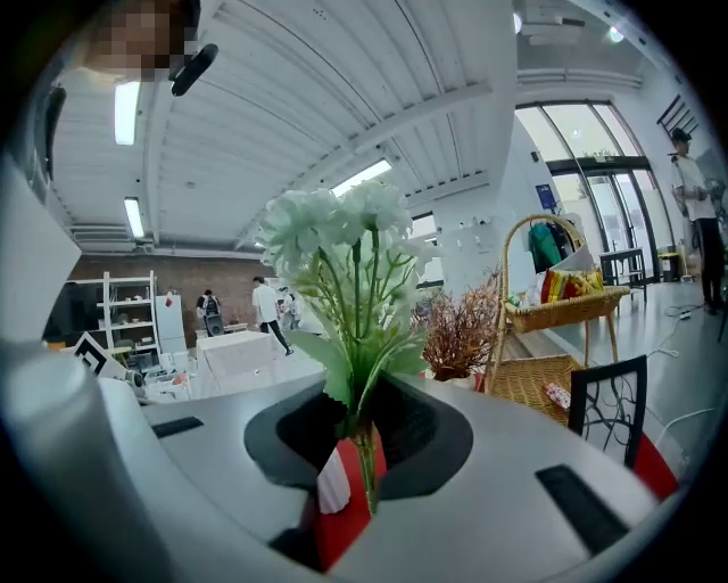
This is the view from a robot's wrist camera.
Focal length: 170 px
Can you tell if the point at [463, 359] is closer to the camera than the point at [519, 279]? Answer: Yes
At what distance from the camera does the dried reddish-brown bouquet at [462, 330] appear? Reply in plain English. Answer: Roughly 0.26 meters.
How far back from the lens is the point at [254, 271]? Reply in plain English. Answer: 4.33 meters from the camera.
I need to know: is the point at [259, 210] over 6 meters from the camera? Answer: No
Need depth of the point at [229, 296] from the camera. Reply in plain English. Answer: 3.68 meters from the camera.
